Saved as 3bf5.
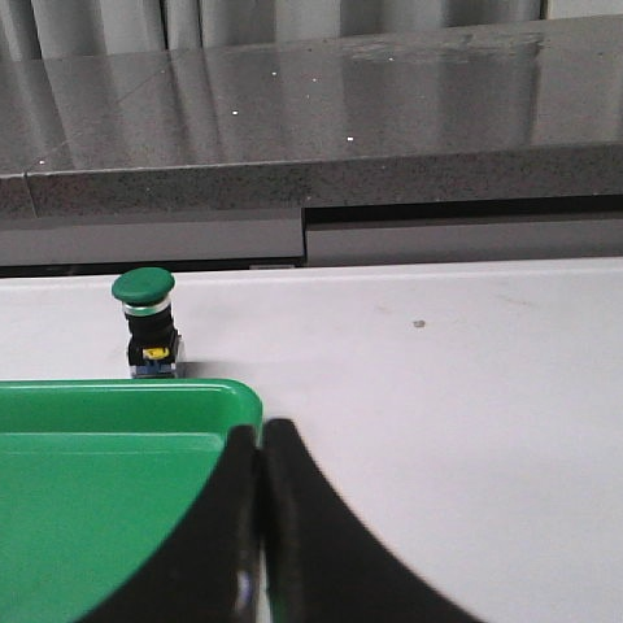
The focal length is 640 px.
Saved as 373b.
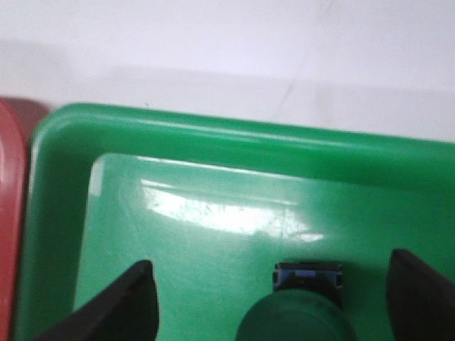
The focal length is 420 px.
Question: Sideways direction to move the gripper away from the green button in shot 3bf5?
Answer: right

